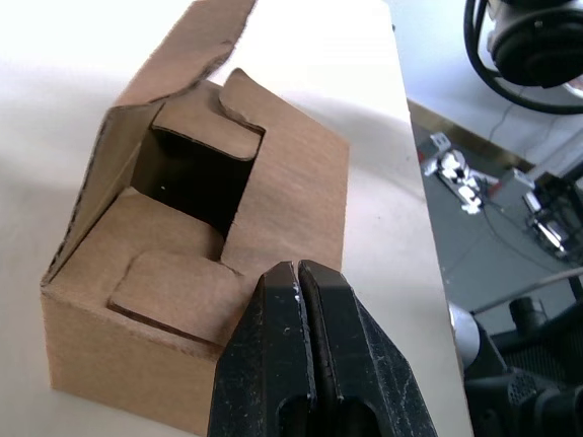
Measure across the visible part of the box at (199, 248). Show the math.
True size ≈ 12.0 cm
Opposite edges: (137, 413), (261, 87)
Size in the image = √((261 - 137)² + (413 - 87)²) = 349 px
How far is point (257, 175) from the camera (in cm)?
12.7
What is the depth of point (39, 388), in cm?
11.2
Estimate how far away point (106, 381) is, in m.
0.105
